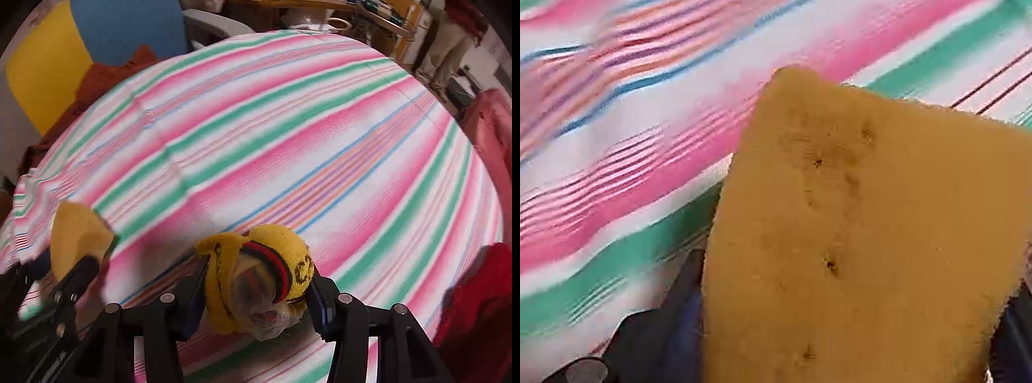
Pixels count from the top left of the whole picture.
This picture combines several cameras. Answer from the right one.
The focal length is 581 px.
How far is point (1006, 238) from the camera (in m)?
0.102
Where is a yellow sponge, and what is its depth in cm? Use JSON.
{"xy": [873, 262], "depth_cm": 9.9}
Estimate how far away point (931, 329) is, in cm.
9.5
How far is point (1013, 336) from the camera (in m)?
0.087
